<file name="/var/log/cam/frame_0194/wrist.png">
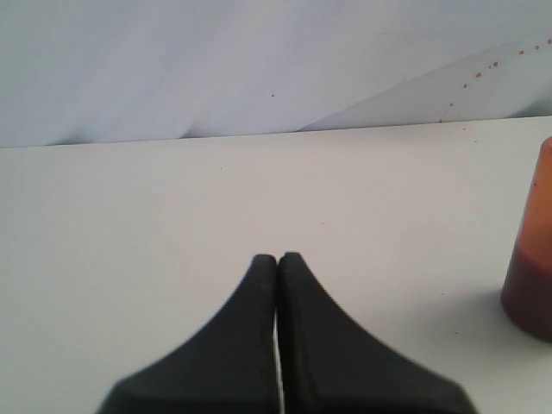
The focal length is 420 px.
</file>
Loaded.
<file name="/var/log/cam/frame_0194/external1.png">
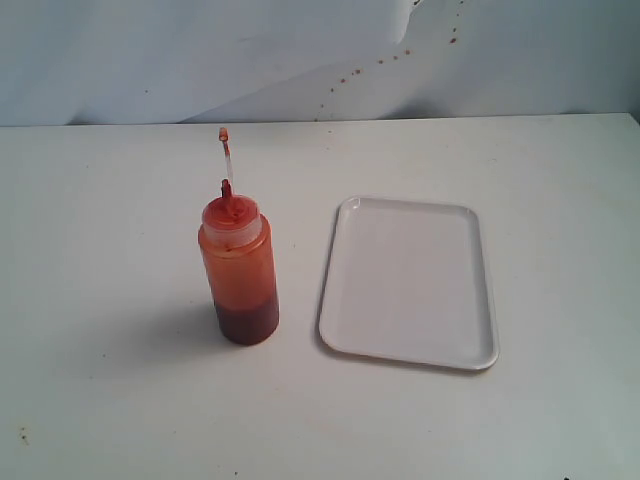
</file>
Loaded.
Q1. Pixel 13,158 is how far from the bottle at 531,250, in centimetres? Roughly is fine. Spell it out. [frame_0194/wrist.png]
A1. Sixty-eight centimetres

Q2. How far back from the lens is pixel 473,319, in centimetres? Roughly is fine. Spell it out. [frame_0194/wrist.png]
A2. Thirty-five centimetres

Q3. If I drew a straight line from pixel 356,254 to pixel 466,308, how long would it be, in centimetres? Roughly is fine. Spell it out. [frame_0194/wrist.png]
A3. Eleven centimetres

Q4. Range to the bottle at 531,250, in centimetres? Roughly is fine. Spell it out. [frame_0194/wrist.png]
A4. Thirty-one centimetres

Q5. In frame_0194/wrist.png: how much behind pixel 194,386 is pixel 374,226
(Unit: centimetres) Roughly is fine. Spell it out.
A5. Forty-one centimetres

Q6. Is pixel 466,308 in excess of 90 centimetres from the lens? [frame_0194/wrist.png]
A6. No

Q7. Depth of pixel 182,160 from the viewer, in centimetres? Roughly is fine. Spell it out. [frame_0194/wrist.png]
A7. Sixty-two centimetres

